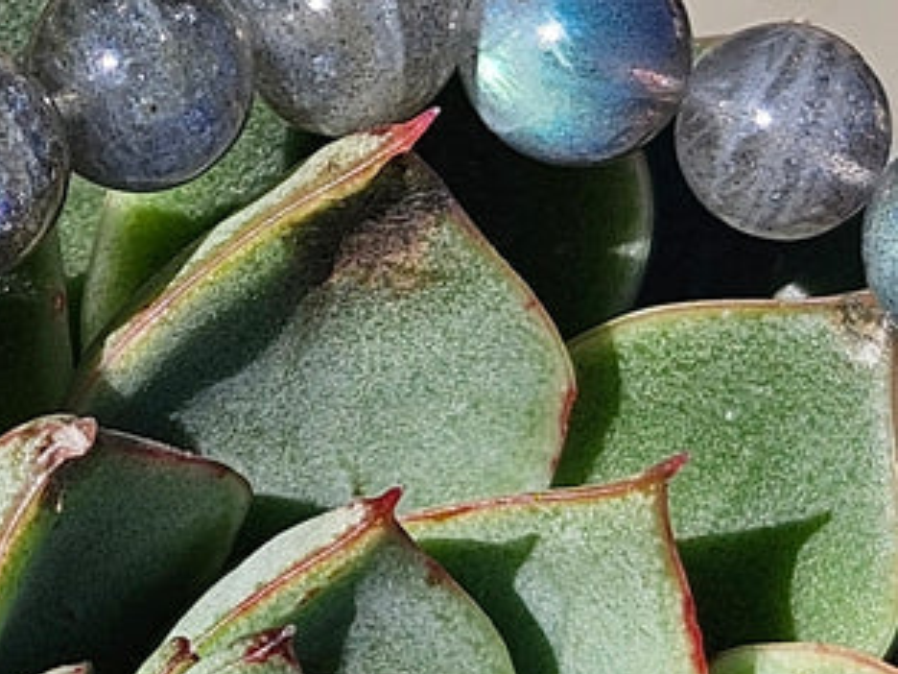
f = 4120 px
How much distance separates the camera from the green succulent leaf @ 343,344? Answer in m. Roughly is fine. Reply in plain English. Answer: I'd say 0.14 m.
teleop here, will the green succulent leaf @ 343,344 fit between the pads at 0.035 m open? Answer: yes
